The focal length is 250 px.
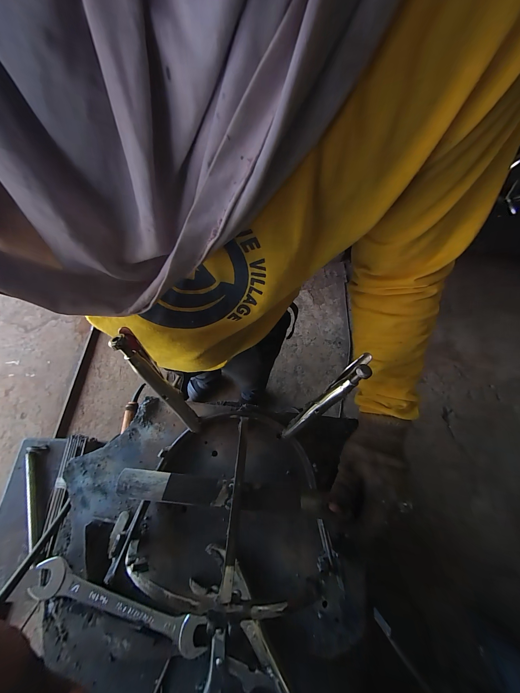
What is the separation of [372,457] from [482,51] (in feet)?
1.092

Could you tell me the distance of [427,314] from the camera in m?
0.293

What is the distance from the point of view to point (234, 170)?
0.135m

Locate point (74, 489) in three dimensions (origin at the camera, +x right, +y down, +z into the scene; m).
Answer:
(-0.251, 0.194, 0.338)

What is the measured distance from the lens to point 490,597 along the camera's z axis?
90.0cm

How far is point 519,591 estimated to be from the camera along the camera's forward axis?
955mm

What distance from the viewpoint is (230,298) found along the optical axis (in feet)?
0.846

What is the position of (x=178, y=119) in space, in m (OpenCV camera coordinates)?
(-0.042, -0.115, 0.127)

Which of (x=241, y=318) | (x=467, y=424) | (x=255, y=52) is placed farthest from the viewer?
(x=467, y=424)

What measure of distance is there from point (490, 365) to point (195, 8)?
6.235 feet

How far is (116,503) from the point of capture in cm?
33.8

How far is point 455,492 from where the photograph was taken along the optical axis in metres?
1.085

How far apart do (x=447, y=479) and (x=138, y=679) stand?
1313 millimetres

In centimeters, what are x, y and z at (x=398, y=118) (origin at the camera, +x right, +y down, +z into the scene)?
(7.6, -12.6, 13.8)

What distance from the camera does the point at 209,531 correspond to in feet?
1.085

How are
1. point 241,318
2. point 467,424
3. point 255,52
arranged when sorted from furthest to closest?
1. point 467,424
2. point 241,318
3. point 255,52

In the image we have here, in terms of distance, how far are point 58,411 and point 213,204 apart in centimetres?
146.6

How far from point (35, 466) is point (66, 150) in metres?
0.751

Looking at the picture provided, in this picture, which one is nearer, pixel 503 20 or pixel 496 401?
pixel 503 20

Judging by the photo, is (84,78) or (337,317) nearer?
(84,78)

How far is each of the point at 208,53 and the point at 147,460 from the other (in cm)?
40.4

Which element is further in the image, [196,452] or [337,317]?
[337,317]

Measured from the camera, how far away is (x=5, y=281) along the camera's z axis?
17.5 centimetres
